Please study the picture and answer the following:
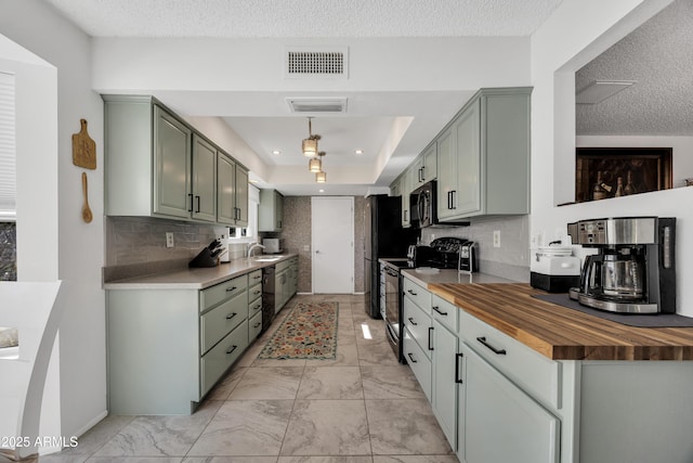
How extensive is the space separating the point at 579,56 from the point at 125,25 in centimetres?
265

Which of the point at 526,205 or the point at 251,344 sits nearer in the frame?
the point at 526,205

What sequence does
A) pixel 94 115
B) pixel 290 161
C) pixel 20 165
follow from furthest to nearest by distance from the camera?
pixel 290 161, pixel 94 115, pixel 20 165

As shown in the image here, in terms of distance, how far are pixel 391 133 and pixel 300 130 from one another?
1098mm

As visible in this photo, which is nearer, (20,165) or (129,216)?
(20,165)

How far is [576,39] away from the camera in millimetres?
1533

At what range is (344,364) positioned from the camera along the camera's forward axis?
2.71m

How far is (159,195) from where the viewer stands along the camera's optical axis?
81.0 inches

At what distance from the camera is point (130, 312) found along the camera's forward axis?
1.96 m

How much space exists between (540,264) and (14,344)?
2.97 m

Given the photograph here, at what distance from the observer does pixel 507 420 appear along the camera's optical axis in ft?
3.39

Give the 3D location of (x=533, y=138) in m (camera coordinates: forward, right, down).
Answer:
(1.88, 1.21, -0.60)

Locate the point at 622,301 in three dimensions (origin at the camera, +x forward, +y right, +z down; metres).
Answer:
(1.08, 1.02, 0.26)

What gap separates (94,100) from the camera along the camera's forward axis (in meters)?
1.90

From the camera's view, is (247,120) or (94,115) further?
(247,120)

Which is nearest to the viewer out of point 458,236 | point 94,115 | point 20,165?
point 20,165

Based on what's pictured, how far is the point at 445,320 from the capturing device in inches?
63.3

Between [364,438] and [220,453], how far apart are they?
2.67 feet

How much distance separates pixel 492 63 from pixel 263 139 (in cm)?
282

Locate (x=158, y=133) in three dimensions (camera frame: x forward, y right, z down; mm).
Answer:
(2045, -1321, -685)

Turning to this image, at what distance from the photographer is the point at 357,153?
174 inches

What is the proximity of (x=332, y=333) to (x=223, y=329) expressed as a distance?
5.27 ft

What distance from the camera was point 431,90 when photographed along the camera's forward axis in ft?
6.17
